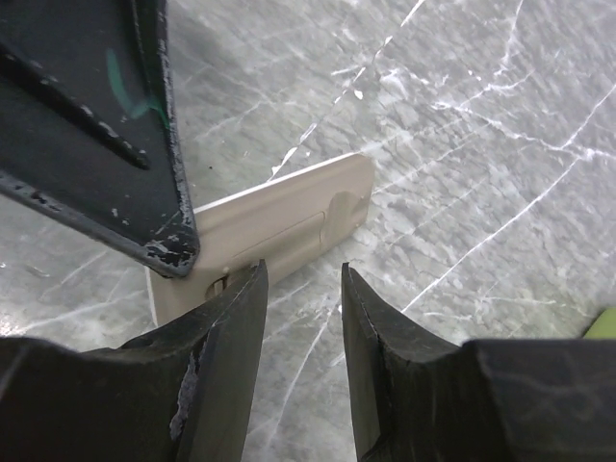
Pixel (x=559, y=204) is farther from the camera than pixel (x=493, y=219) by 46 millimetres.
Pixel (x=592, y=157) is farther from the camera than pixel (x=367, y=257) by 145 millimetres.
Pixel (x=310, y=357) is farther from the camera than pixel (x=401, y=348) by 142 millimetres.
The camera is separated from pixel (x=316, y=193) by 174 millimetres.
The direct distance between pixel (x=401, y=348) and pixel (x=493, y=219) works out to 263 millimetres.
